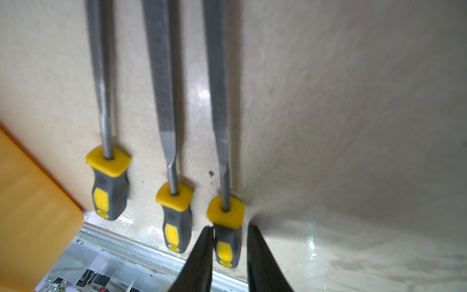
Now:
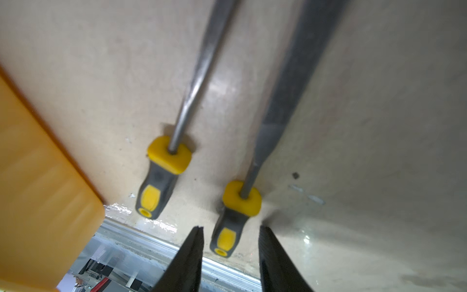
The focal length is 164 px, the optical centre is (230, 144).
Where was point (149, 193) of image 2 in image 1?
[99, 195]
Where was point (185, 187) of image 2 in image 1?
[139, 190]
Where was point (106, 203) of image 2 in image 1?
[85, 209]
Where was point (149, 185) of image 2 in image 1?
[97, 188]
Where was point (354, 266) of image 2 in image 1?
[292, 255]
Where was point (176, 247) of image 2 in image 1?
[155, 250]
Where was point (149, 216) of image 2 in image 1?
[107, 217]
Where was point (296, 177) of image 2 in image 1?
[211, 174]
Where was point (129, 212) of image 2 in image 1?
hidden
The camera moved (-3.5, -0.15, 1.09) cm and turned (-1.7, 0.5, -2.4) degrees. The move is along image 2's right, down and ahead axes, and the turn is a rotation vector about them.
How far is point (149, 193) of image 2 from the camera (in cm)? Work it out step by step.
In image 1: (99, 195)
Lens distortion: small
With the camera's turn undone = (99, 195) rotated by (1.7, -0.5, 2.4) degrees = (96, 185)
Parallax in x = 96 - 149 = -53 px
Pixels from centre = 96 - 230 = -134 px
Depth = (focal length × move right - pixels from centre × move ahead) / parallax = (164 × (-3.5) - (-134) × 1.09) / (-53) = (-574 - (-146.06)) / (-53) = -427.94 / (-53) = 8.1 cm
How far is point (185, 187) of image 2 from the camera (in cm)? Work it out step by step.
In image 1: (139, 190)
Lens distortion: small
With the camera's turn undone = (139, 190) rotated by (1.7, -0.5, 2.4) degrees = (136, 181)
Parallax in x = 136 - 185 = -49 px
Pixels from centre = 136 - 230 = -94 px
Depth = (focal length × move right - pixels from centre × move ahead) / parallax = (164 × (-3.5) - (-94) × 1.09) / (-49) = (-574 - (-102.46)) / (-49) = -471.54 / (-49) = 9.6 cm
